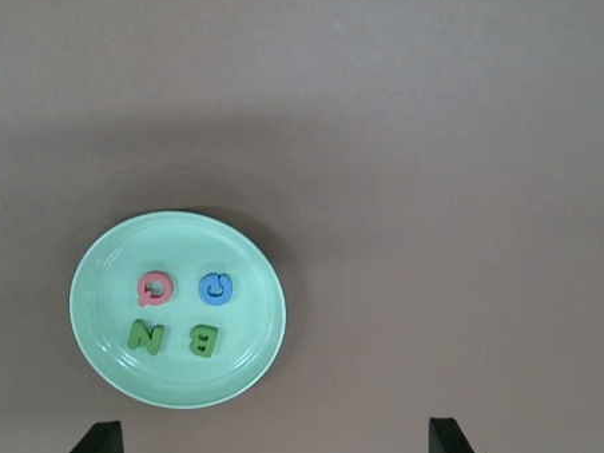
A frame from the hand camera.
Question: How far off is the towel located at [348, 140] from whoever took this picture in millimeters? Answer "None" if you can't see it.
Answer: None

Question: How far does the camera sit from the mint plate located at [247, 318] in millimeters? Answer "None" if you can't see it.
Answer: 502 millimetres

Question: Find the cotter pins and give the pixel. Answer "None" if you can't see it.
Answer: None

